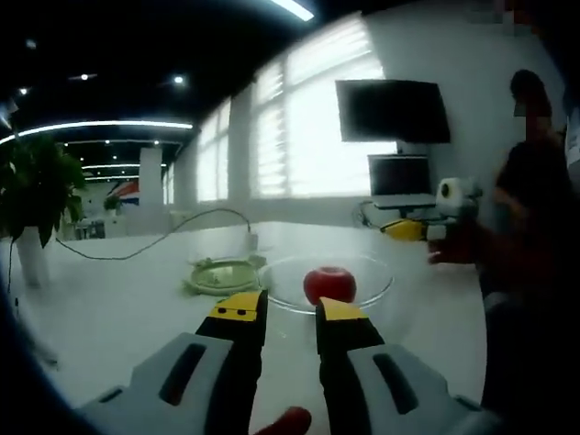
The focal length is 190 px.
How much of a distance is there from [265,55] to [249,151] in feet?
5.04

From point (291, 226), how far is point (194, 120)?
13.466ft

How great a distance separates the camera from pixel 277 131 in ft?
6.46

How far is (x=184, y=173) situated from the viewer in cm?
474.0

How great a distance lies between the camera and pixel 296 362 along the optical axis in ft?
0.48

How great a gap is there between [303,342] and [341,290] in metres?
0.08

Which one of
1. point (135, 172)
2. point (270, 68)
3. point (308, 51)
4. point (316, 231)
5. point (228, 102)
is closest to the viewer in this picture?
point (316, 231)

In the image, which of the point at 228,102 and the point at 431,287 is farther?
the point at 228,102

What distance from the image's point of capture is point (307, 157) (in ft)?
5.55

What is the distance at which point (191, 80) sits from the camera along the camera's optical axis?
2363 millimetres

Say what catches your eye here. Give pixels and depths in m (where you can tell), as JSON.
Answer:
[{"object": "clear glass bowl-shaped container", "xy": [371, 270]}, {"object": "round red tomato", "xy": [329, 284], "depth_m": 0.218}, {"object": "flat green lid", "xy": [220, 273], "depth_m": 0.379}, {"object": "white tabletop", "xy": [114, 306]}]

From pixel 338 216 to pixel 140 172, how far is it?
4915 mm

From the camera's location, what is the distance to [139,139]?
135.41 inches

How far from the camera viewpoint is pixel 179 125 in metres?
3.40

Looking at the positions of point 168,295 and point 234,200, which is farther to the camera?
point 234,200

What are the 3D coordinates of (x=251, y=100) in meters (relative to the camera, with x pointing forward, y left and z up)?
(2.323, 0.544, 1.626)

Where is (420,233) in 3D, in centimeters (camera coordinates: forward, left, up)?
(22.5, -18.1, -2.4)

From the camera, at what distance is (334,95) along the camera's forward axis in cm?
141.1
